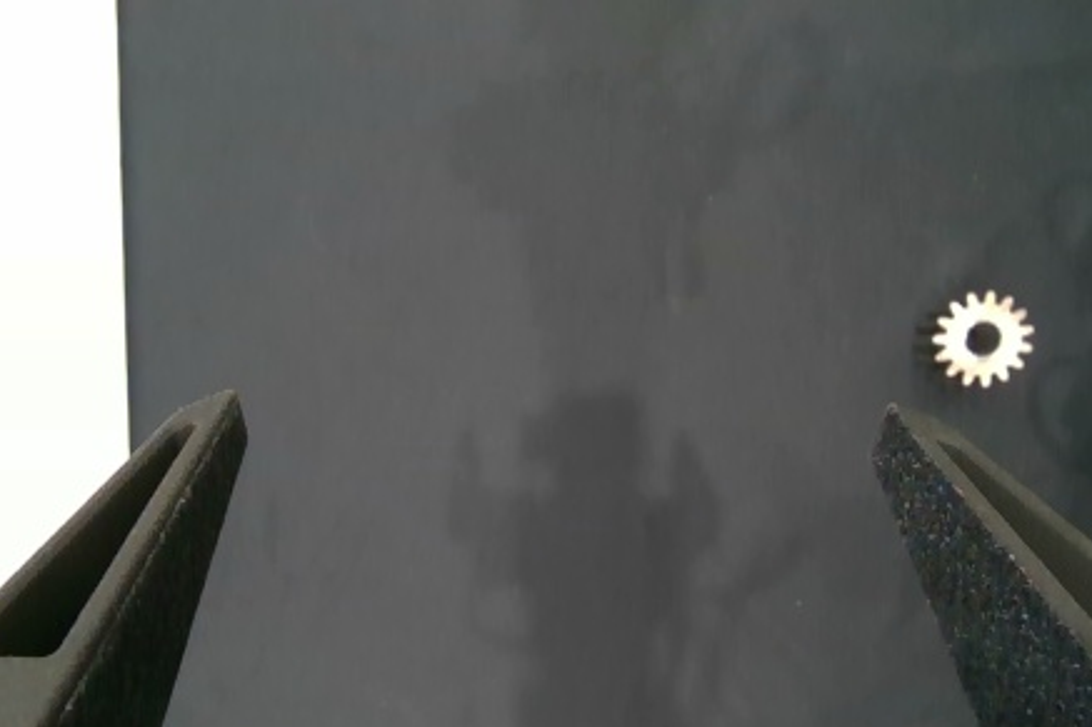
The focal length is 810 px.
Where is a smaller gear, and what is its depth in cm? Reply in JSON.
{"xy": [983, 333], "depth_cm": 36.8}
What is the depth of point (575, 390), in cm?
41.1
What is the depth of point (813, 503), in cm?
40.2
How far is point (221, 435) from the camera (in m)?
0.114
